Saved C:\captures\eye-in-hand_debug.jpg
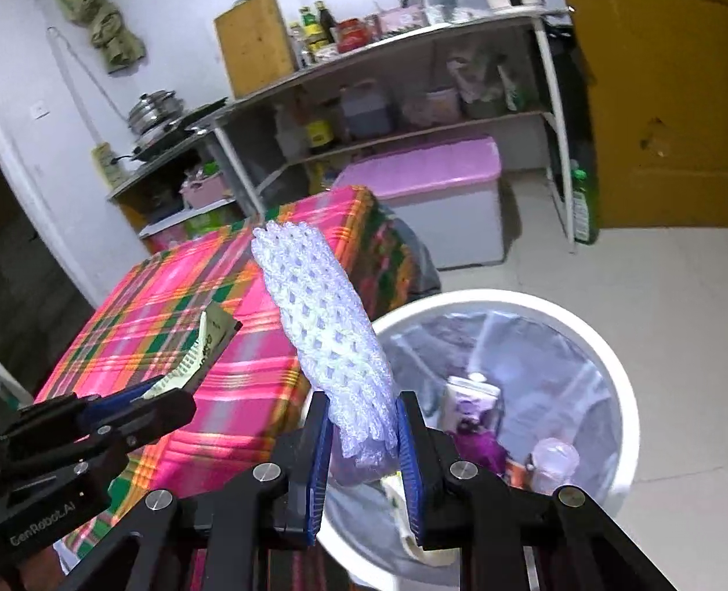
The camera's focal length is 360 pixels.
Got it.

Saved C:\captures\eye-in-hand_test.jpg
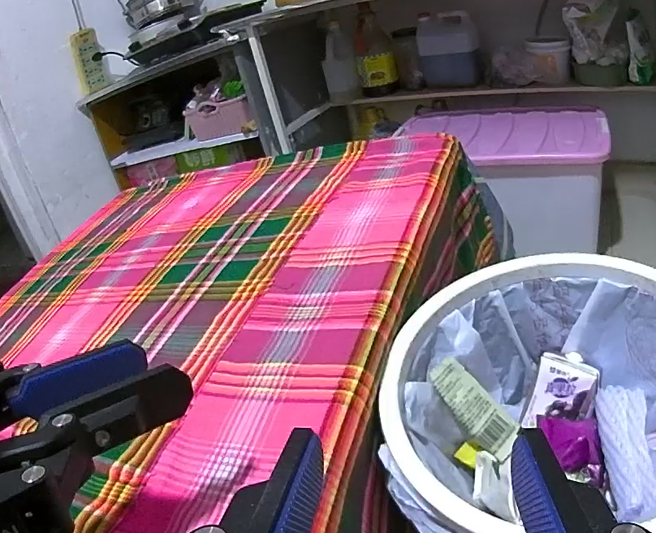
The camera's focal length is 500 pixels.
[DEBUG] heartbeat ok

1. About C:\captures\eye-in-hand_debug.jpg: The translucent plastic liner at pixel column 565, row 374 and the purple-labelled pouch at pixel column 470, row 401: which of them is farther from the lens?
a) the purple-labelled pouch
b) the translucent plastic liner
a
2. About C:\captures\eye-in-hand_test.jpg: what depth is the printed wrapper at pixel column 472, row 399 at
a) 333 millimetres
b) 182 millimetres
a
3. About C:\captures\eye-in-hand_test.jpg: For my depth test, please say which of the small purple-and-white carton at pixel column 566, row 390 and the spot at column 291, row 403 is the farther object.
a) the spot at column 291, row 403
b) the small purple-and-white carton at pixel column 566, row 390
b
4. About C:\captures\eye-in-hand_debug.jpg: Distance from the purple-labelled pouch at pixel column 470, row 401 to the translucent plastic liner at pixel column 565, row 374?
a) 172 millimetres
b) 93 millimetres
b
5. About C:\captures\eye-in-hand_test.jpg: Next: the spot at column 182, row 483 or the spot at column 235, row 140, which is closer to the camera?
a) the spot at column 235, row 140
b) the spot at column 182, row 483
b
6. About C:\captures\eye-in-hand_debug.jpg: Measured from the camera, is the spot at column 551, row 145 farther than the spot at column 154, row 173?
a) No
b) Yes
a
